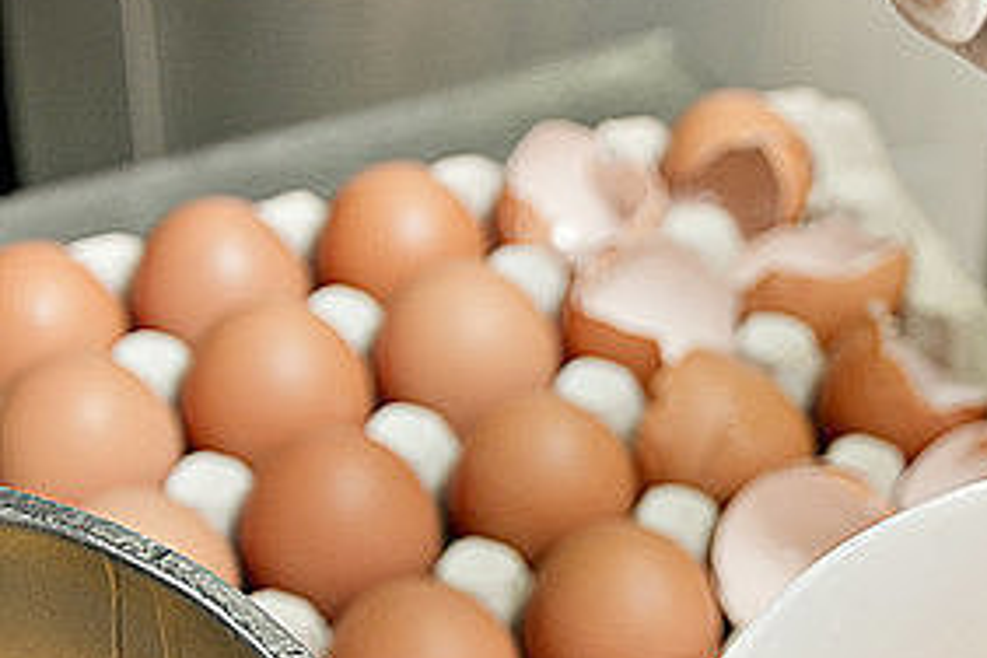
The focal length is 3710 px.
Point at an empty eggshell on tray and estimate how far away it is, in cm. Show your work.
Location: (785, 533)
Edge pixels: (715, 586), (862, 481)
Span in the image = sqrt((862 - 715)^2 + (586 - 481)^2) = 181 px
Physical span ≈ 4.1 cm
Depth = focal length * physical span / span in the image = 3710 * 4.1 / 181 = 84.0 cm
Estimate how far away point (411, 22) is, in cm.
95.8
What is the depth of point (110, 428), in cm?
85.2
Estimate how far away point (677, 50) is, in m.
0.988
